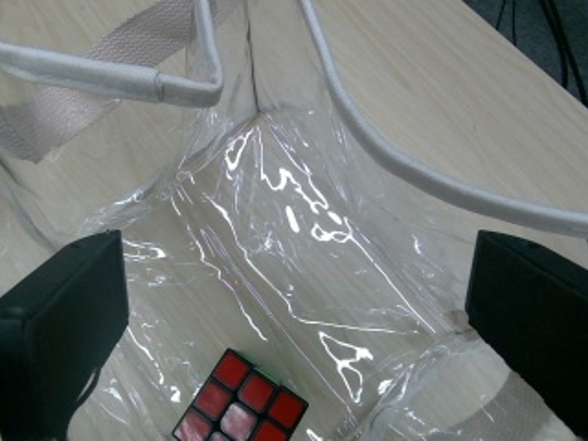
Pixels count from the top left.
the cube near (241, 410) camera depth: 21.9 centimeters
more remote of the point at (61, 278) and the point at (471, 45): the point at (471, 45)
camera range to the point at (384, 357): 29.4 centimeters
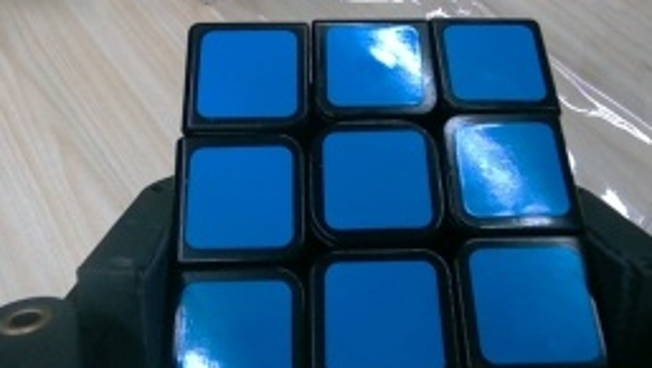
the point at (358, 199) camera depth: 8.0 centimeters
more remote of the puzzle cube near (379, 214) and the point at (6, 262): the point at (6, 262)
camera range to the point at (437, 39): 9.1 centimeters
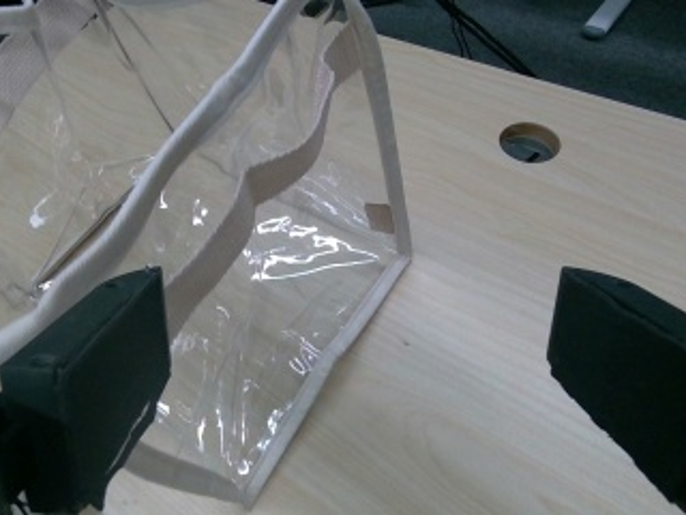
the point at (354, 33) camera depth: 20.9 centimeters
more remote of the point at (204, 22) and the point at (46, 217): the point at (204, 22)
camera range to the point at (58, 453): 6.0 centimeters
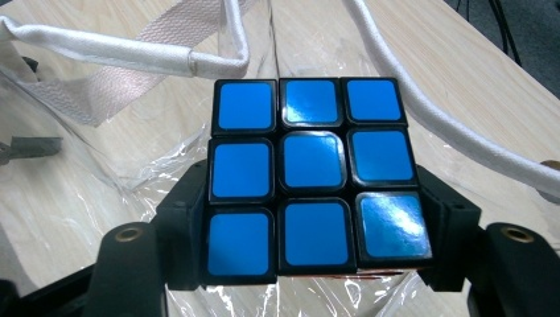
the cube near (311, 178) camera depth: 7.8 centimeters
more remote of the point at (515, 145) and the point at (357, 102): the point at (515, 145)
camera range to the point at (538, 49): 109.4 centimeters
